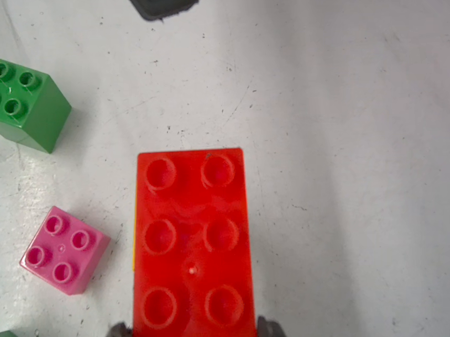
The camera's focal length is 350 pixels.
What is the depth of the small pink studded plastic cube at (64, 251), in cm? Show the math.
Physical size ≈ 3.4 cm
Edge pixels: (35, 235), (94, 269)
Apparent size = √((94 − 35)² + (269 − 235)²) = 68 px
Depth = focal length × physical size ÷ apparent size = 350 × 3.4 ÷ 68 = 17.5 cm
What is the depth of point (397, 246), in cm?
19.9
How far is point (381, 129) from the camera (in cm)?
22.3
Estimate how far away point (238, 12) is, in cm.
25.2
